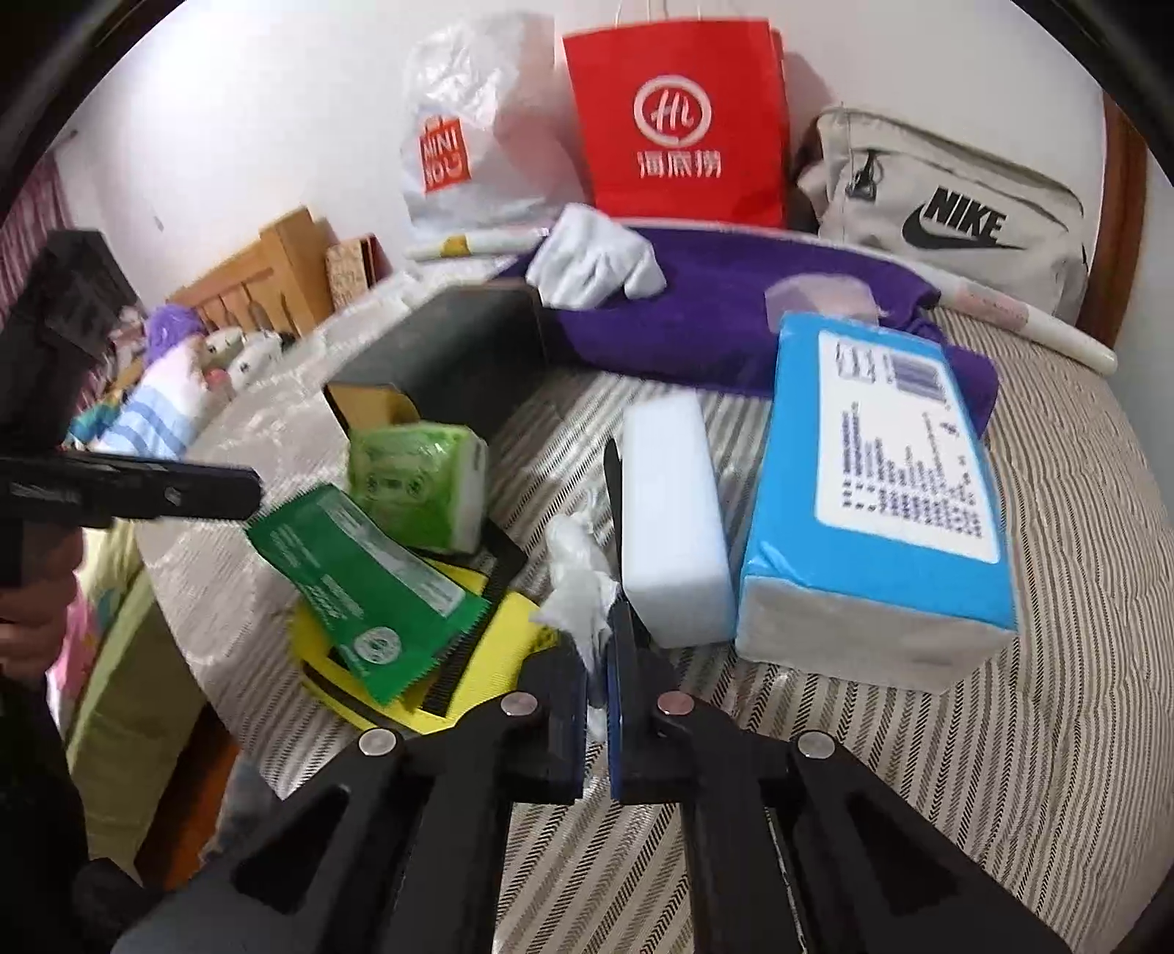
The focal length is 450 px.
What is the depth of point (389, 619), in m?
0.151
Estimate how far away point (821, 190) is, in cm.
35.4
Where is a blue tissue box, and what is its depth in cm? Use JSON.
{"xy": [874, 568], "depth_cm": 10.1}
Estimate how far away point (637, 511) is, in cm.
13.8
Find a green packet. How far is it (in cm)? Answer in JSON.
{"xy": [389, 610], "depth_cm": 15.4}
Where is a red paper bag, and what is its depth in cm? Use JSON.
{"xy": [682, 114], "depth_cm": 34.0}
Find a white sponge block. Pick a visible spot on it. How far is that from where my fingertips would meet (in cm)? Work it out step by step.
Where the fingertips would meet: at (600, 624), depth: about 12.9 cm
White sponge block: at (679, 584), depth: about 12.2 cm
Forward = object depth - fingertip depth = 12.2 - 12.9 = -0.7 cm
Right of the fingertips: about 2.2 cm
Down from the fingertips: about -1.3 cm
Distance = sqrt(forward^2 + right^2 + down^2) = sqrt((-0.7)^2 + 2.2^2 + (-1.3)^2) = 2.6 cm
